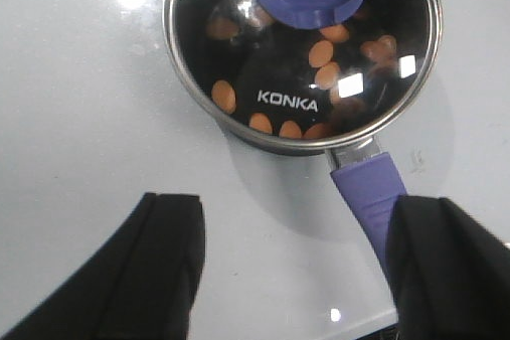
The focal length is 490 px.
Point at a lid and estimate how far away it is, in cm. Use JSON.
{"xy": [294, 90], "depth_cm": 37.8}
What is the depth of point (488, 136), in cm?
38.9
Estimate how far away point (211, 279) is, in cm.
35.7
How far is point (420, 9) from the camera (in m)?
0.320
